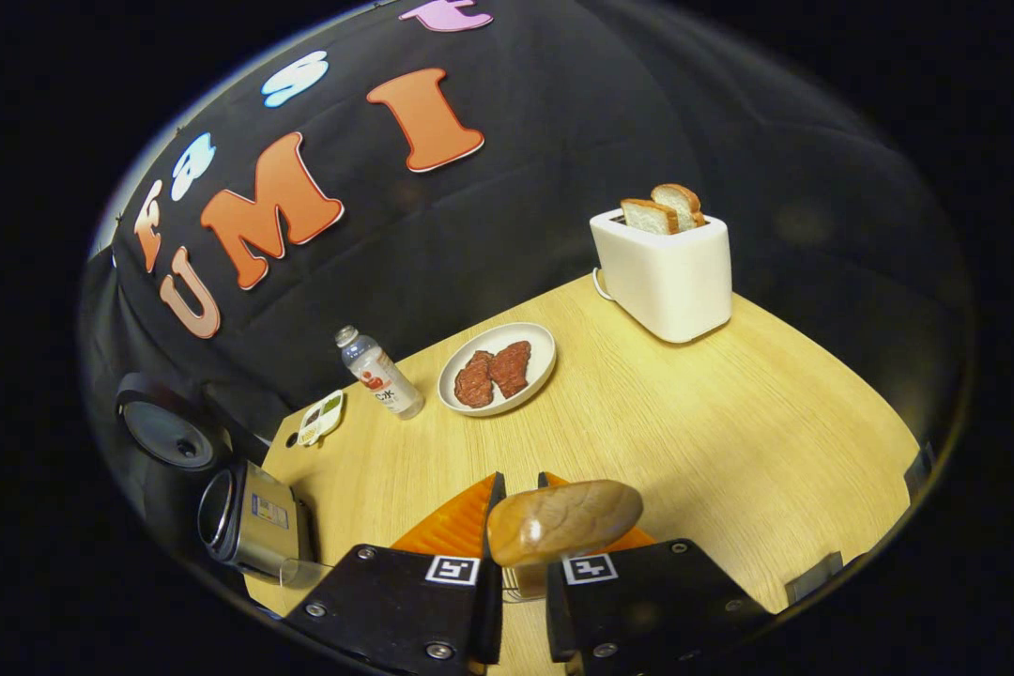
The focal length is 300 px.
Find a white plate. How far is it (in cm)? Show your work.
Location: (517, 331)
Edges: (440, 399), (554, 342)
Size in the image = √((554 - 440)² + (399 - 342)²) = 127 px
Actual size ≈ 19.7 cm
Distance from the camera = focal length · actual size / size in the image = 300 · 19.7 / 127 = 46.5 cm
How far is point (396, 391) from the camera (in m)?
0.435
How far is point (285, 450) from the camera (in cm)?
55.4
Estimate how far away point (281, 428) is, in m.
0.672
